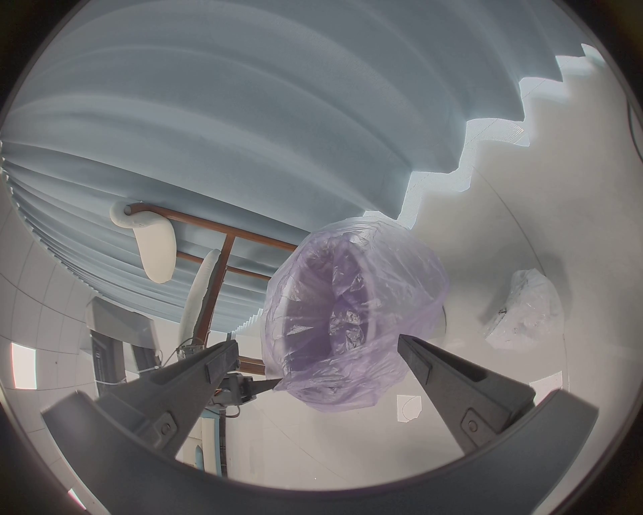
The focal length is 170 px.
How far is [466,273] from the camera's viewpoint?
269 mm

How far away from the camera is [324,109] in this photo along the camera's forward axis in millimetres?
284

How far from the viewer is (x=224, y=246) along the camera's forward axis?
0.522 meters

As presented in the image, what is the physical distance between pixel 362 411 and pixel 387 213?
20.86 inches

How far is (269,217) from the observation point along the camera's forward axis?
0.482 m

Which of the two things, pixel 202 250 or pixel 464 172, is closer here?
pixel 464 172

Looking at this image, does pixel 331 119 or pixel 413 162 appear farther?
pixel 413 162

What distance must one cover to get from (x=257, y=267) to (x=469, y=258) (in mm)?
797

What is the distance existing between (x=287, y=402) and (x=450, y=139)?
1091mm

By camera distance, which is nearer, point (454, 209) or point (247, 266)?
point (454, 209)

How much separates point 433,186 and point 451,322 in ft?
1.064

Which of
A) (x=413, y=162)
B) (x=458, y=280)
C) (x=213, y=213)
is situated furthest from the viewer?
(x=213, y=213)

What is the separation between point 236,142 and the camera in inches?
13.30

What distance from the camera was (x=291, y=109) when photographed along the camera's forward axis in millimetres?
266

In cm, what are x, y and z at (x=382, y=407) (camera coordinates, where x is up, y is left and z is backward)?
(-34.9, -14.3, -31.5)

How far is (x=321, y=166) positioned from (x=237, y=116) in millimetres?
189

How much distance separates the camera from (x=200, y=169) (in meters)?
0.345

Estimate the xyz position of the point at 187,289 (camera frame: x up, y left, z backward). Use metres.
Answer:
(-0.189, 0.809, -0.890)

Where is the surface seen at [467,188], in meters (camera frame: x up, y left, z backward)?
(0.154, -0.323, -0.297)

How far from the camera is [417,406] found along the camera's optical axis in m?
0.254

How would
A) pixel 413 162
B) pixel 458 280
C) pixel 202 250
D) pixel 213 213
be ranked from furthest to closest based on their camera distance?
pixel 202 250
pixel 213 213
pixel 413 162
pixel 458 280

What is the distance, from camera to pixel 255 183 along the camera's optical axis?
16.19 inches

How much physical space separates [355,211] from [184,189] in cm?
52.6
